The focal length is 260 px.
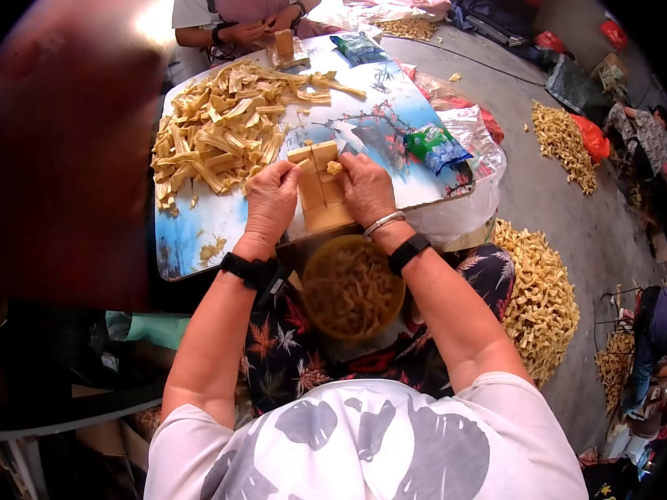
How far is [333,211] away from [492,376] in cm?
30.8

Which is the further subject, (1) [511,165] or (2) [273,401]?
(1) [511,165]

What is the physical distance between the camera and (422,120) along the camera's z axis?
441mm

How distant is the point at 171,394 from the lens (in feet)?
0.687

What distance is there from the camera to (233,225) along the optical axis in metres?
0.398

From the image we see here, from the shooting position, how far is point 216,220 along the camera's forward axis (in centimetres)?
40.3

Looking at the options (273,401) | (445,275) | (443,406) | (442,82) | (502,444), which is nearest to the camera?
(502,444)

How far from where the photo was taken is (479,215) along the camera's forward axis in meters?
0.494

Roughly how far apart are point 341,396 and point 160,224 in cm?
43.3

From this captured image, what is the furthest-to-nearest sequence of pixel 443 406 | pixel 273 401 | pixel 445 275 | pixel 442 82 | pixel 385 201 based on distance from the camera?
1. pixel 442 82
2. pixel 273 401
3. pixel 385 201
4. pixel 445 275
5. pixel 443 406

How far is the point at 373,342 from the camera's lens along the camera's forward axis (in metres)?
0.758

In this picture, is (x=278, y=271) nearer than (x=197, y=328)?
No

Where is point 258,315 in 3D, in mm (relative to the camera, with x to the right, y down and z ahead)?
(-129, 112, 421)

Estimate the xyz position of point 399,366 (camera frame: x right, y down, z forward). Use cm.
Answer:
(13.2, 22.2, 45.1)

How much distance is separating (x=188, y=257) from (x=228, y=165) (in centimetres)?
17.5

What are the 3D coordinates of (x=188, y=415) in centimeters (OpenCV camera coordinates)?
(-14.4, 16.3, 18.7)

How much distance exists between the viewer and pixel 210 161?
402 millimetres

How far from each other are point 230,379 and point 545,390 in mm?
1168

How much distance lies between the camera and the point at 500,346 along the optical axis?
0.237 metres

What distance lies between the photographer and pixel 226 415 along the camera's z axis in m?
0.245

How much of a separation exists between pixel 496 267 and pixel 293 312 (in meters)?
0.379

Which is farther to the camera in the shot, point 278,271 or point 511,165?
point 511,165

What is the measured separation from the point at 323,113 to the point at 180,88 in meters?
0.428
